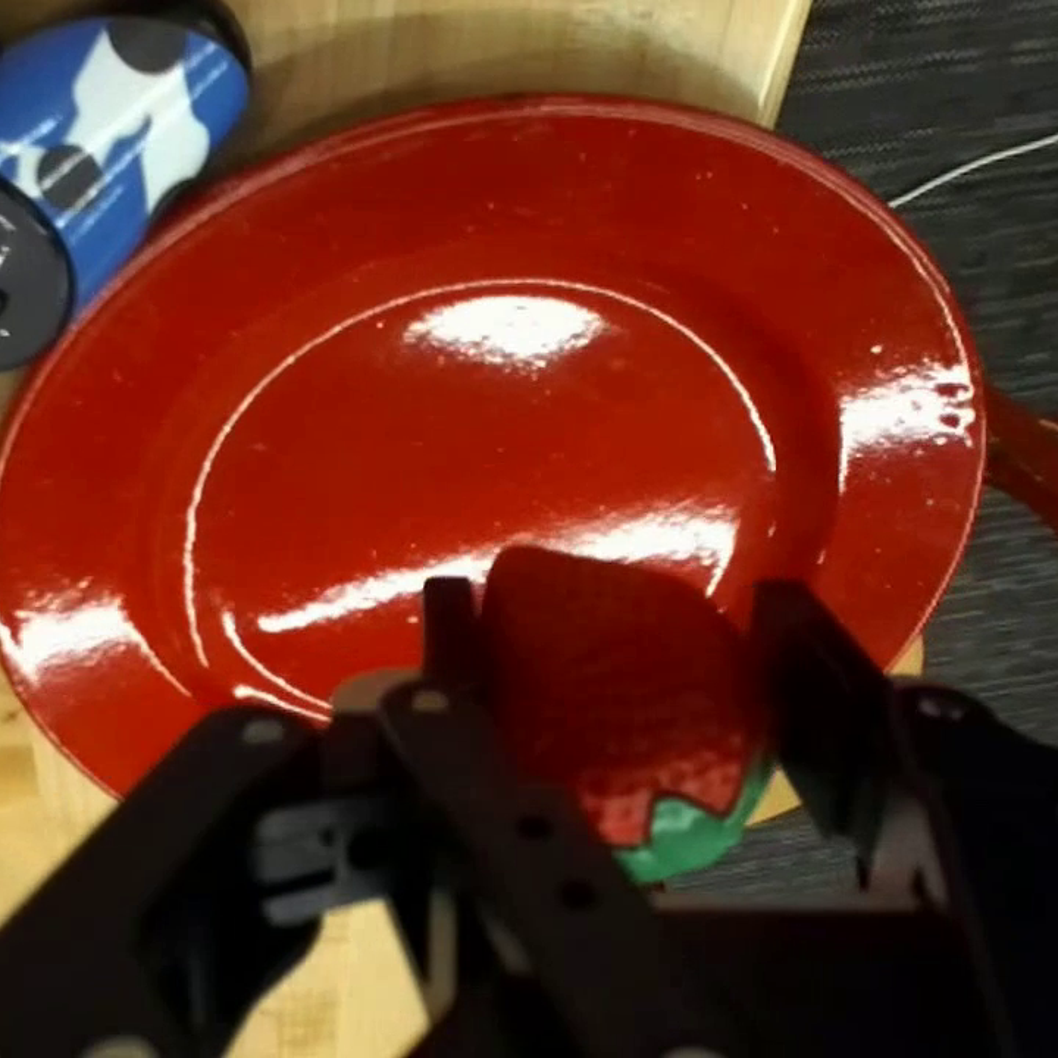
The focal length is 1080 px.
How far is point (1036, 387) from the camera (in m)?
1.53
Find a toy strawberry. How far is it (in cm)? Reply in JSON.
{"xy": [623, 684], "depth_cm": 14.5}
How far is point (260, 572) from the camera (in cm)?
29.0
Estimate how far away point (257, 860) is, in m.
0.11
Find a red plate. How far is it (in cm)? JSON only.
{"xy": [425, 425], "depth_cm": 26.9}
